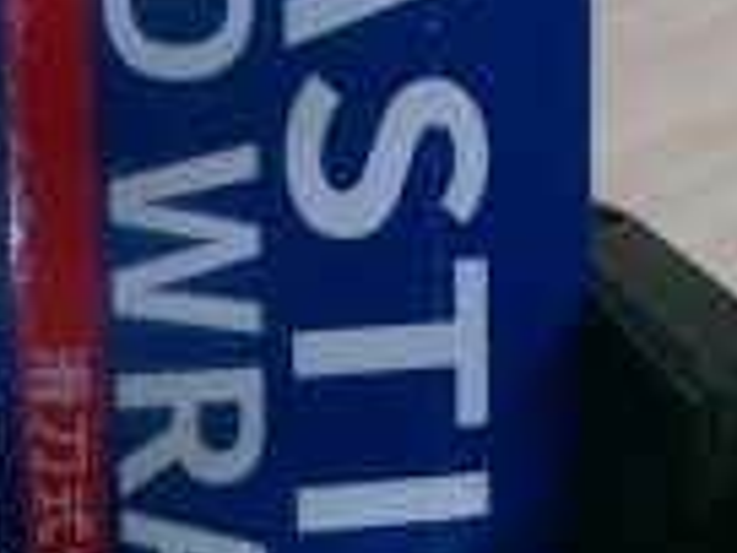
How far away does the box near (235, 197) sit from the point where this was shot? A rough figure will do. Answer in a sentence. In this image, the depth of the box near (235, 197) is roughly 8cm.
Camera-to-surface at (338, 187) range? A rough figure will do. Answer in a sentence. In camera coordinates, the surface at (338, 187) has a depth of 8cm.
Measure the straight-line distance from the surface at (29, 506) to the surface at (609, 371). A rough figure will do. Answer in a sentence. From the surface at (29, 506) to the surface at (609, 371) it is 4cm.
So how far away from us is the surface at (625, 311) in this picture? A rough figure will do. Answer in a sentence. The image puts the surface at (625, 311) at a depth of 9cm.
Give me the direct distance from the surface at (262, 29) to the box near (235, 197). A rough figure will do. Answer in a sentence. distance from the surface at (262, 29) to the box near (235, 197) is roughly 1cm
